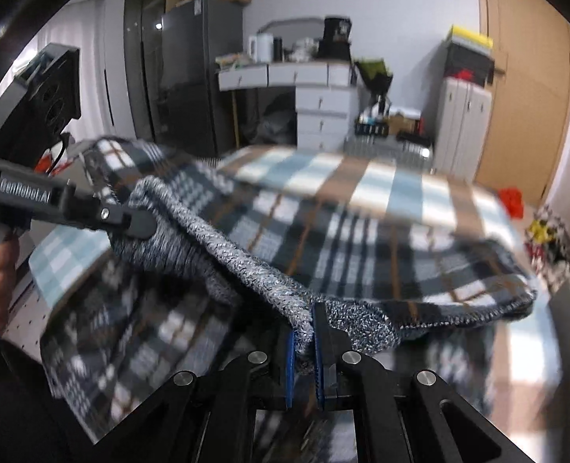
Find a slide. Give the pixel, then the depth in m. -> No slide in this image
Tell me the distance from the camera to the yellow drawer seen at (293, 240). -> Not found
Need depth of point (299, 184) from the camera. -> 0.400 m
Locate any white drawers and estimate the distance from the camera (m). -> (324, 106), 1.230 m
